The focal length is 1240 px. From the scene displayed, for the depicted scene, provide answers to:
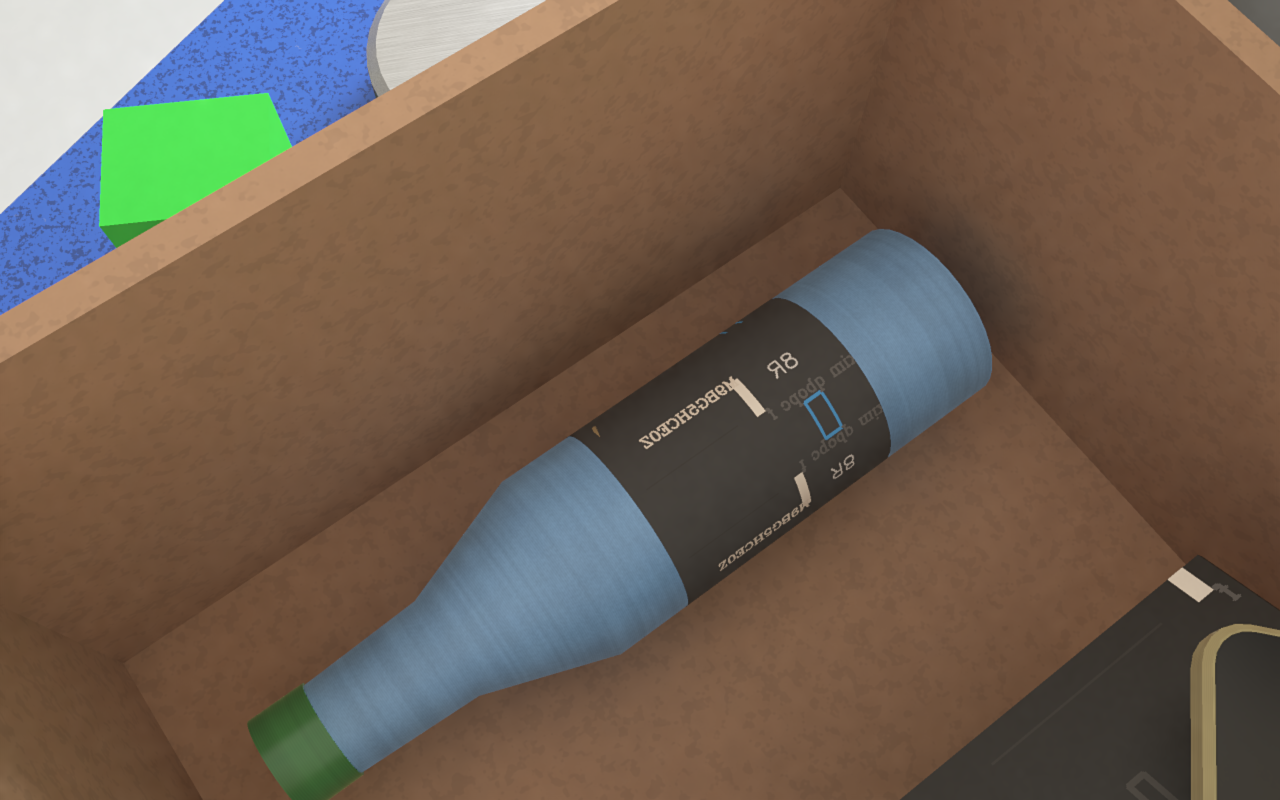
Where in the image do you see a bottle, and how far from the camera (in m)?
[651, 504], 0.334 m

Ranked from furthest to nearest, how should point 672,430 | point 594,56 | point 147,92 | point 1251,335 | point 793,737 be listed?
point 147,92, point 793,737, point 672,430, point 1251,335, point 594,56

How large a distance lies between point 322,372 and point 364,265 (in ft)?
0.130

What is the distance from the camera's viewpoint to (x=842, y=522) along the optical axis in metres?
0.394

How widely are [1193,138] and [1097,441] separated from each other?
133 mm

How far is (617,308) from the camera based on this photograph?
399 millimetres

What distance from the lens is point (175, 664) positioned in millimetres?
375

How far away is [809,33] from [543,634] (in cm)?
17.5

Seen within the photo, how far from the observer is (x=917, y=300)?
1.172 ft

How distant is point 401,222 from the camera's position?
0.278m

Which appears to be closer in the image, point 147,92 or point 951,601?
point 951,601

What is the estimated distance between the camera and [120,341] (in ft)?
0.815

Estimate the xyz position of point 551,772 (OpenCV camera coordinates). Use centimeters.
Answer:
(-2.6, 10.9, 36.5)

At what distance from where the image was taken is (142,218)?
0.344 meters

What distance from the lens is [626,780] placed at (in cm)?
36.4

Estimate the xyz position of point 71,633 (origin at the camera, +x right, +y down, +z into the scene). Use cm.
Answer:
(-15.4, 6.3, 33.8)

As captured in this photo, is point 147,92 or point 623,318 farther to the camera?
point 147,92

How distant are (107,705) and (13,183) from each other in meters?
1.287
